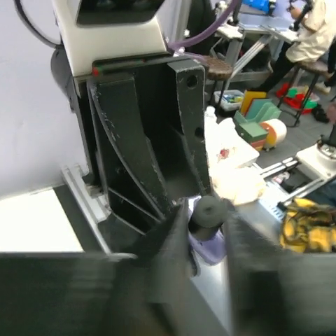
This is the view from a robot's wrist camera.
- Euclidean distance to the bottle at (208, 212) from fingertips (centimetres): 2.5
